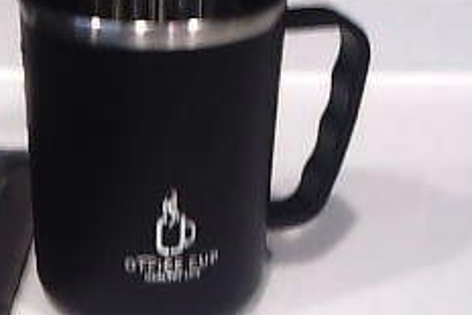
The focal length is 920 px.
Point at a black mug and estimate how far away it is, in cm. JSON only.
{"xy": [153, 47], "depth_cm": 25.9}
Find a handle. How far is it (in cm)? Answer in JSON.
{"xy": [320, 173], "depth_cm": 33.5}
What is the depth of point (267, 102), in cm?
28.9
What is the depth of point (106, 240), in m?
0.294
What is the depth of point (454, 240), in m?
0.371
